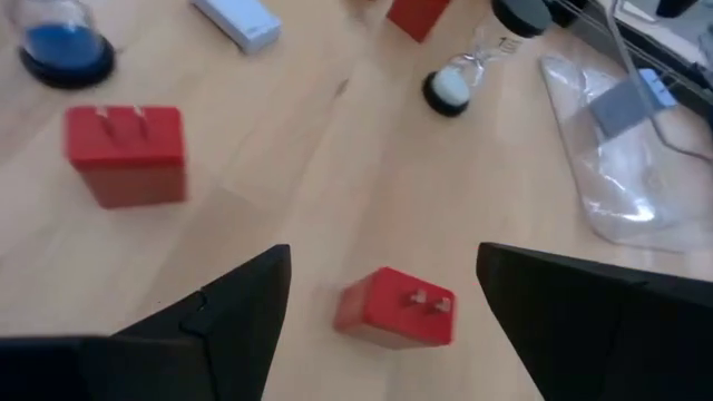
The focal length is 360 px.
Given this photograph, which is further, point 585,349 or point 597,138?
point 597,138

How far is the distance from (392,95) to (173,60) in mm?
168

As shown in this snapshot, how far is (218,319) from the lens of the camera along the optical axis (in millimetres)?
63

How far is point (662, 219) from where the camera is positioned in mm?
374

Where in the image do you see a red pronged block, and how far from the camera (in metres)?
(397,309), 0.171 metres

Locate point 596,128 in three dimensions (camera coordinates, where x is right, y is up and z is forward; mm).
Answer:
(268, 81, 399)

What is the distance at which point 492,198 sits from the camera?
11.77 inches

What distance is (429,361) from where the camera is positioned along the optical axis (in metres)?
0.22

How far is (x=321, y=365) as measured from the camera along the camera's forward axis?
19.9cm

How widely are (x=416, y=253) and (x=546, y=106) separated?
250 mm

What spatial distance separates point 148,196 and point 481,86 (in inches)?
12.14

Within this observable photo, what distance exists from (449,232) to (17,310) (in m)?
0.25

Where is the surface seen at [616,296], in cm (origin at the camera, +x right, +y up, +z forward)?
(4.6, -1.7, 6.3)

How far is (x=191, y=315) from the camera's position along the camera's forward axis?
0.207 feet

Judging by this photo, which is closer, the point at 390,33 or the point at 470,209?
the point at 470,209

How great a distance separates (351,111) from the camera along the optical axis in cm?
28.3

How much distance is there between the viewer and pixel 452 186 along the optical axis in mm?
289

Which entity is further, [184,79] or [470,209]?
[470,209]
